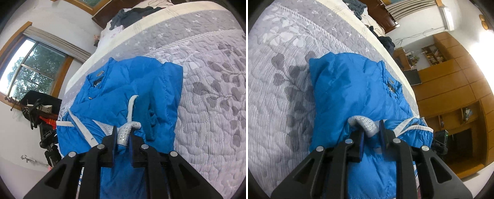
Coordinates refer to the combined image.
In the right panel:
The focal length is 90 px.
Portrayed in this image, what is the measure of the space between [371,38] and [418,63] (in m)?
2.923

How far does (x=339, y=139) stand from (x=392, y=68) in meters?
0.472

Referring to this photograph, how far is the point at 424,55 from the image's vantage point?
100.02 inches

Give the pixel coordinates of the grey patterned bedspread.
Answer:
[278, 76]

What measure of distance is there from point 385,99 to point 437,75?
6.784ft

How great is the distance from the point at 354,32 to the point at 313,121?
301mm

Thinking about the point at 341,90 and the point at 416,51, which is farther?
the point at 416,51

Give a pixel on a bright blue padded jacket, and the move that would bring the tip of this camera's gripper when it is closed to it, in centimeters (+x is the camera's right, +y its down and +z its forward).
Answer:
[352,91], offset (-2.1, -4.6, -2.7)

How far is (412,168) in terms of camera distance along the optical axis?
4.6cm

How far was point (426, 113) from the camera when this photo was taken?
1.570 m

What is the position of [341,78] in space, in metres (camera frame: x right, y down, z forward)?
(-0.033, -0.025, 0.099)

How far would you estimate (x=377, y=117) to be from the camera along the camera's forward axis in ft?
0.506

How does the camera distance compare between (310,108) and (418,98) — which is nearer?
(310,108)

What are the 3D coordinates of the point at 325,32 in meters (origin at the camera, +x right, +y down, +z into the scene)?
(-0.104, -0.154, 0.150)

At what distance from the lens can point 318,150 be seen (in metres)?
0.060

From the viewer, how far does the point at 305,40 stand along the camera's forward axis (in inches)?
4.32

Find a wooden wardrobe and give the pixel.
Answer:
[463, 91]

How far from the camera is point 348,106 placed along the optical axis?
96 mm

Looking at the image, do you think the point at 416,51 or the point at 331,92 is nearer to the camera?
the point at 331,92

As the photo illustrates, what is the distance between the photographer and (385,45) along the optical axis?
60.3 cm
